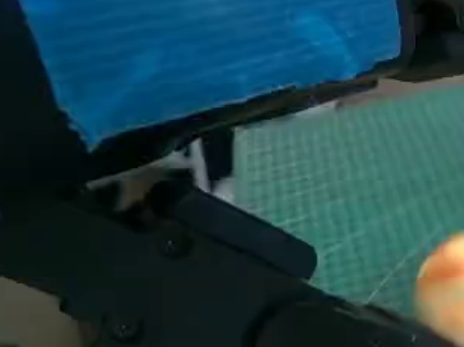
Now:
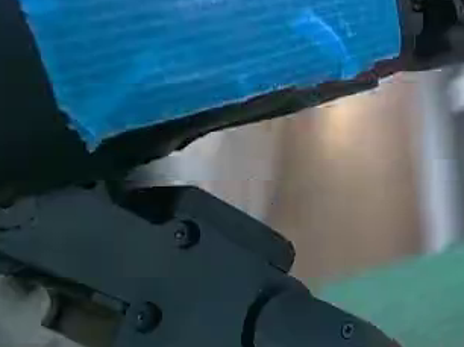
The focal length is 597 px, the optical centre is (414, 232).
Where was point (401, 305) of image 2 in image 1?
out of view
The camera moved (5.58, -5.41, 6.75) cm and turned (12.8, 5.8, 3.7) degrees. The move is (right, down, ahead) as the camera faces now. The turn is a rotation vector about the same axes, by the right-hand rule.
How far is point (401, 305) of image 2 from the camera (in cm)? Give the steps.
In image 1: out of view, so can't triangulate
Estimated depth ≈ 43.0 cm
